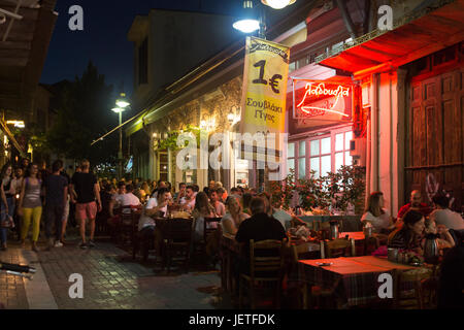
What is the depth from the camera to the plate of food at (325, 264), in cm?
486.1
